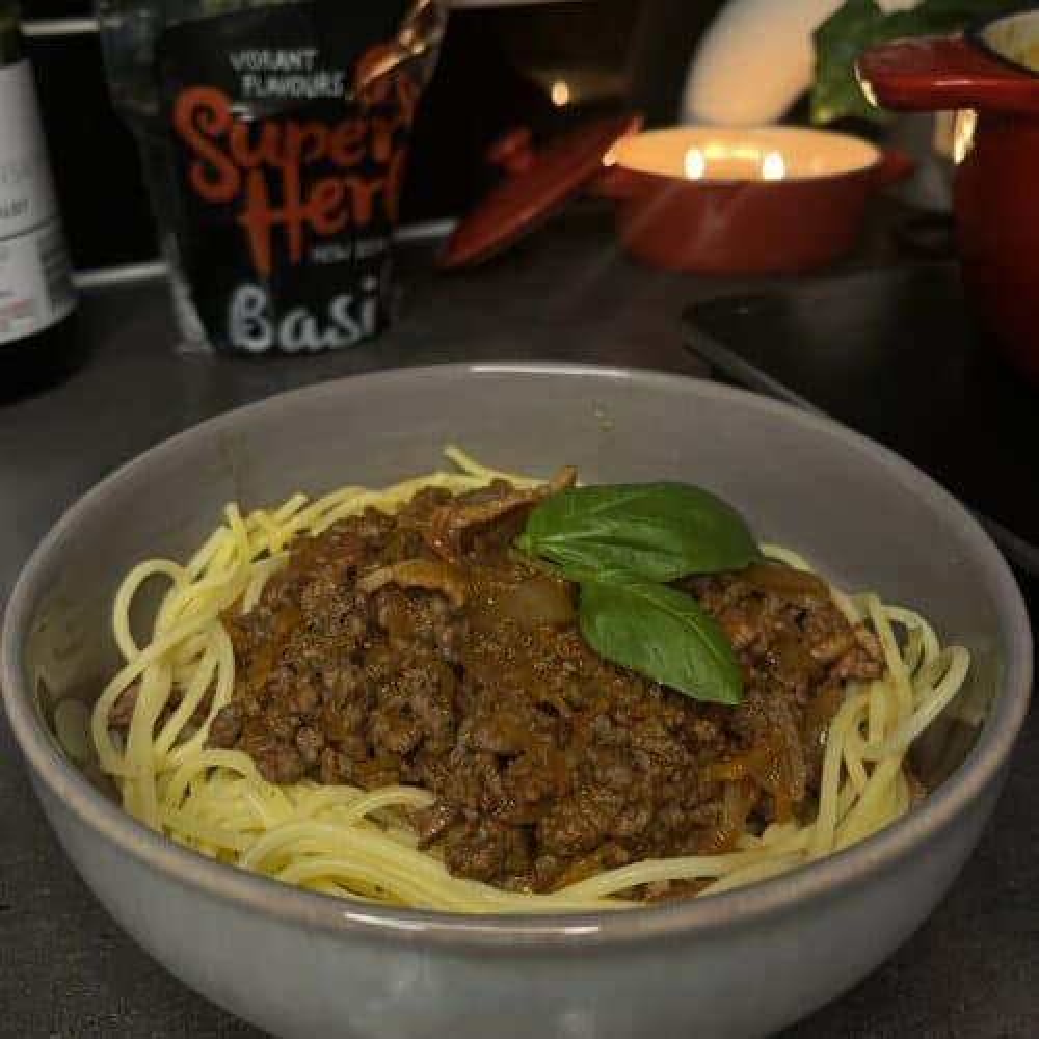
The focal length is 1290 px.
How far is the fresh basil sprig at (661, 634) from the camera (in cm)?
25.5
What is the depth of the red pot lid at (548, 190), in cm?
52.6
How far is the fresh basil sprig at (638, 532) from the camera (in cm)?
27.9
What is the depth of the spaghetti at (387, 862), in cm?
26.9
